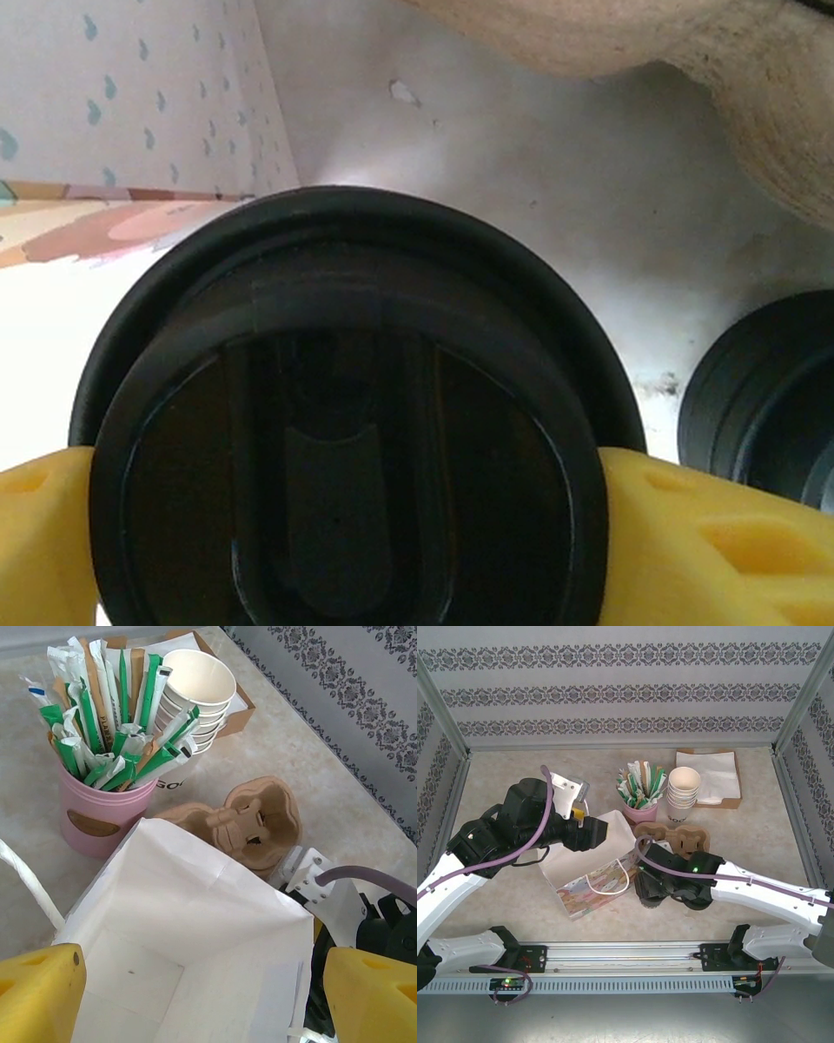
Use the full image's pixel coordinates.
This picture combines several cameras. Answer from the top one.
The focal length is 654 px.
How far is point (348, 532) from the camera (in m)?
0.083
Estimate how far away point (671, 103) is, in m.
0.191
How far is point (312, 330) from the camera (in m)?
0.076
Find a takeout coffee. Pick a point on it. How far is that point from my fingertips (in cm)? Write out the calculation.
Where the fingertips would meet: pixel (345, 487), depth: about 9.3 cm
Takeout coffee: pixel (357, 449), depth: about 8.2 cm
Forward = object depth - fingertip depth = 8.2 - 9.3 = -1.1 cm
Right of the fingertips: about 0.2 cm
Down from the fingertips: about -0.9 cm
Distance = sqrt(forward^2 + right^2 + down^2) = sqrt((-1.1)^2 + 0.2^2 + (-0.9)^2) = 1.4 cm
